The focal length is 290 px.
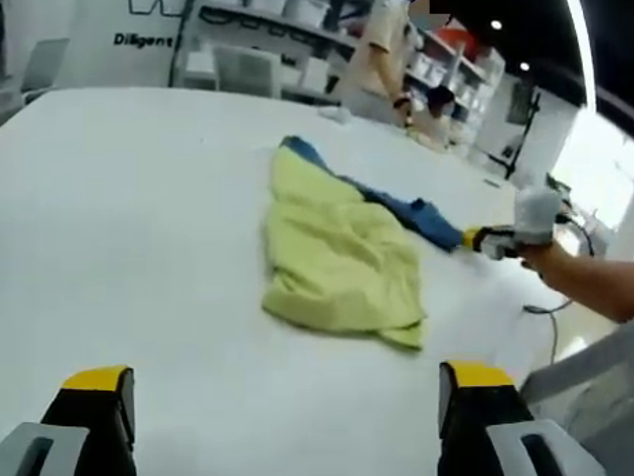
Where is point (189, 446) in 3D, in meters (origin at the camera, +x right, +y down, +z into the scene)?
(-0.069, 0.119, 0.124)

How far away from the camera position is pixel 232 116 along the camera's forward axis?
2.299 feet

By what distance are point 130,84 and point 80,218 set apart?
2.488 m

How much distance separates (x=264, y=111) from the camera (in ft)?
2.833

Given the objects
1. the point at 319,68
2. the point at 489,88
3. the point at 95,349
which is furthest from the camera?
the point at 489,88

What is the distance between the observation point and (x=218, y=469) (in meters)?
0.118

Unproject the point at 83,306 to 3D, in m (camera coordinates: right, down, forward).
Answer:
(-0.172, 0.053, 0.163)

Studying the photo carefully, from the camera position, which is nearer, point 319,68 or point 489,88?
point 319,68

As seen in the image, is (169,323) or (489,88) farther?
(489,88)

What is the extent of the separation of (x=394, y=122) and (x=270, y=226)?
152.7cm

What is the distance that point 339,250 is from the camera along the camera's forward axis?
0.963 feet

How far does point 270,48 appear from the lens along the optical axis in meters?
2.410

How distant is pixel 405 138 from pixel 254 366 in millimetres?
1323

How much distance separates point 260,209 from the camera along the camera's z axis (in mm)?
355

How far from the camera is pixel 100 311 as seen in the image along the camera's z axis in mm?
168

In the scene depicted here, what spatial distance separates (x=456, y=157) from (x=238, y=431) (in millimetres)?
1639

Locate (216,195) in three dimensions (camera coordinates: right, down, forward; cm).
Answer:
(-12.6, -5.4, 35.1)

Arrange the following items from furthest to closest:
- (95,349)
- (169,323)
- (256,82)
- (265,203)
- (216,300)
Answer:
(256,82)
(265,203)
(216,300)
(169,323)
(95,349)

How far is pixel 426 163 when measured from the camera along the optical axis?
968 millimetres

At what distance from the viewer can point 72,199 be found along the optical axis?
0.247 metres

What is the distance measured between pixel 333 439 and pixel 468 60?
5.489m

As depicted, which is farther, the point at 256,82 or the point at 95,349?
the point at 256,82

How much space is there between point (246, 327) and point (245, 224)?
14.0 centimetres
